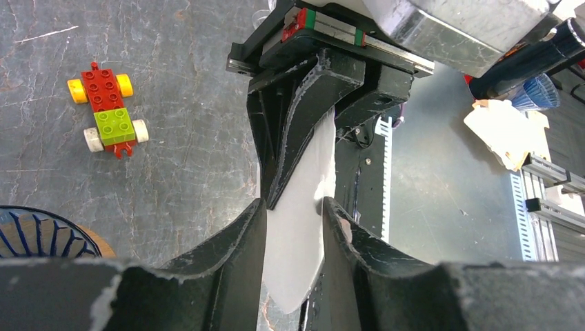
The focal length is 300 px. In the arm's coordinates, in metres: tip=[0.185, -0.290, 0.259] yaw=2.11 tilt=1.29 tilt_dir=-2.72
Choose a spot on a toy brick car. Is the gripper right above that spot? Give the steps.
Toy brick car: at (102, 87)
Going straight down, the gripper lands at: (219, 252)
Gap right in the picture ≈ -0.155 m
Gap up in the picture ≈ 0.175 m
Picture right, in the arm's axes = (cos(yaw), sin(yaw)) = (cos(2.11), sin(2.11)) = (-0.513, 0.858)
Picture up, in the arm's axes = (-sin(yaw), cos(yaw)) = (-0.858, -0.513)
Move = gap right · picture right + gap up · picture up = -0.155 · (-0.513, 0.858) + 0.175 · (-0.858, -0.513) = (-0.071, -0.223) m
Target = tip + move = (0.185, -0.290) + (-0.071, -0.223) = (0.114, -0.513) m
Distance to move = √((-0.071)² + (-0.223)²) = 0.234 m
Lined up (within 0.02 m)? 0.234 ≥ 0.02, so no
